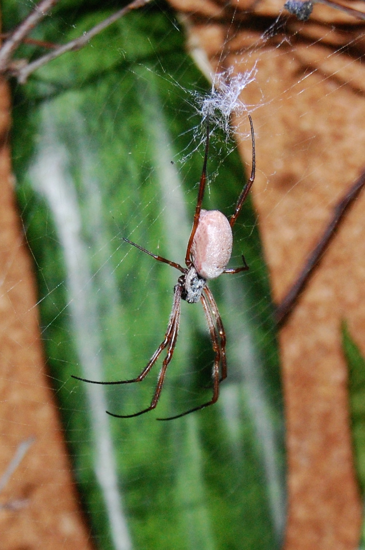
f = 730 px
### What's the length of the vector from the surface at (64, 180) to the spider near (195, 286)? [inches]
~2.0 inches

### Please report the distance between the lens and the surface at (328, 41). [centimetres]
Maybe 26.8 centimetres.

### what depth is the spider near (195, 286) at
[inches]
Somewhere near 8.5 inches.

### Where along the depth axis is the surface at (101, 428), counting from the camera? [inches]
Approximately 7.4 inches.

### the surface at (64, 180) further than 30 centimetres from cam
no

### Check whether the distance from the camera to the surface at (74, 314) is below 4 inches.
no

